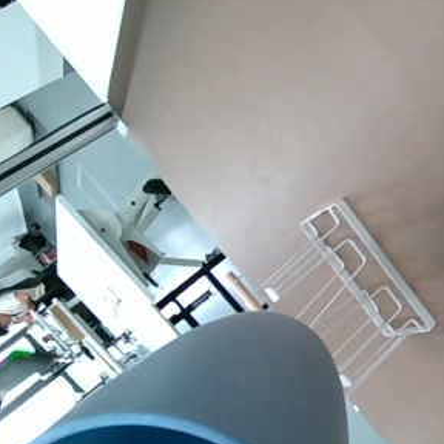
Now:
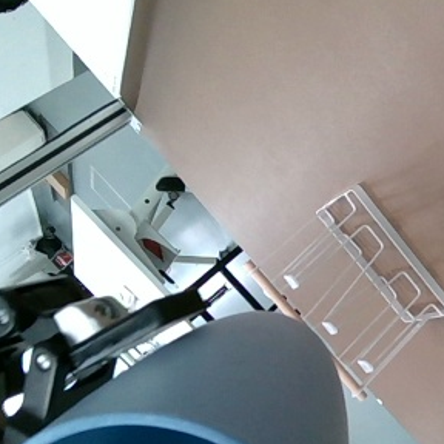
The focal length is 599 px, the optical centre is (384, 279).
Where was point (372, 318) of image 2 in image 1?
[353, 331]
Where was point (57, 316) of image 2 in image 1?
moved
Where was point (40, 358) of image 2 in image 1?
moved
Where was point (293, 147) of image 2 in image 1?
[279, 159]
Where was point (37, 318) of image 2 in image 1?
moved
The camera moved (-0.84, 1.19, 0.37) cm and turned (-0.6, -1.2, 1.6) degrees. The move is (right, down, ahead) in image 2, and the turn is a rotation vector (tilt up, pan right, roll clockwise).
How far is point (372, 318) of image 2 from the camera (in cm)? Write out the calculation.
Match in image 1: (353, 331)
Lens distortion: small
Corrected for the turn = (353, 331) rotated by (0.6, 1.2, -1.6) degrees = (367, 325)
Parallax in y = 325 − 318 = 7 px, too small to triangulate
Estimated depth ≈ 106.4 cm
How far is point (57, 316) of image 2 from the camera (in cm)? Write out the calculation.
Match in image 1: it moved, so can't triangulate
Estimated depth ≈ 24.8 cm
